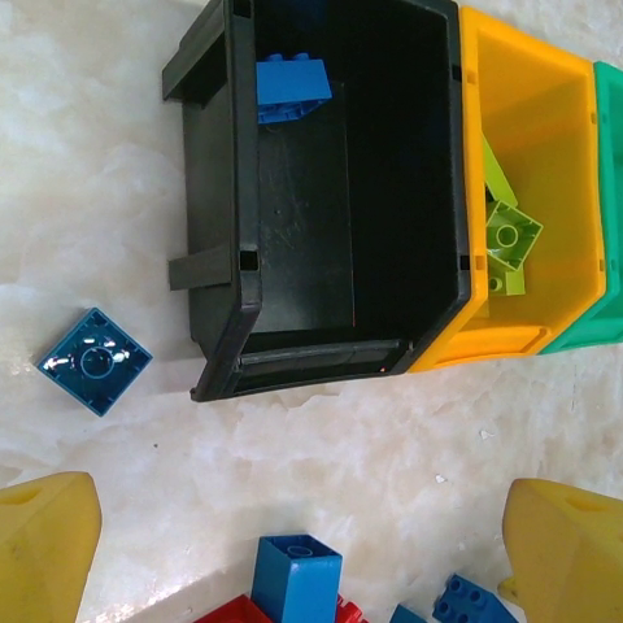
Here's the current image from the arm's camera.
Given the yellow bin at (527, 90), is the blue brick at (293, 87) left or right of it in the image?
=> left
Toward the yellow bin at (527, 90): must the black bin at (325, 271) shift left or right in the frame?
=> right
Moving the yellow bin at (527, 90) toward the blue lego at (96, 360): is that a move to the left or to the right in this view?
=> left
